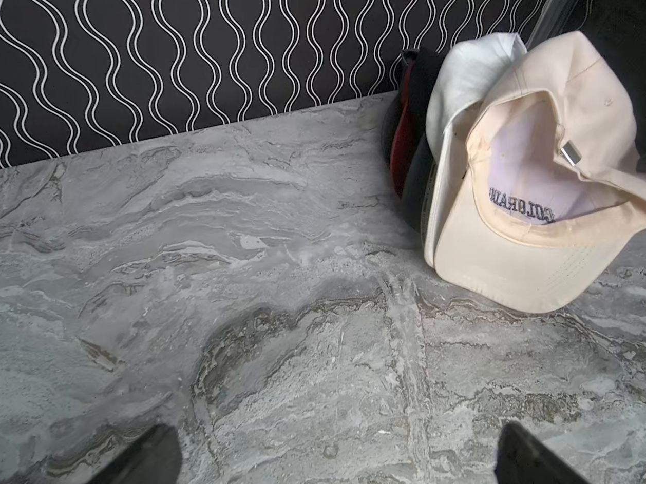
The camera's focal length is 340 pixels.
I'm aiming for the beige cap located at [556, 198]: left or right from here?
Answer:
right
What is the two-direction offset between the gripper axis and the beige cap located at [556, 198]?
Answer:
right 0.247 meters and down 0.040 meters
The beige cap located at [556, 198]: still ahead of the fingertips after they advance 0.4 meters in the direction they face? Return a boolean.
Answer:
false
